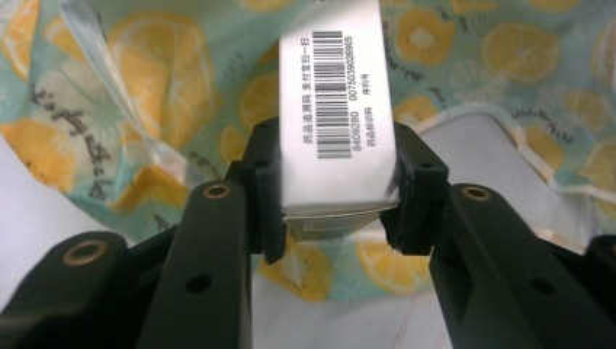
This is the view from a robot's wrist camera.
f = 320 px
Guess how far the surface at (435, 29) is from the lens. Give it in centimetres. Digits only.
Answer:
22.0
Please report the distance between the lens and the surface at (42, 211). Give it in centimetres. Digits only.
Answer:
16.2
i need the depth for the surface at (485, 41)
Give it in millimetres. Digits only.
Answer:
220
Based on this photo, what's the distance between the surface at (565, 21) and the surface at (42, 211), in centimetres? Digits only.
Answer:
35.1
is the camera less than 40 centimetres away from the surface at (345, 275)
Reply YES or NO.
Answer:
YES
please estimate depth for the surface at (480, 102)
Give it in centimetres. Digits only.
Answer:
21.2
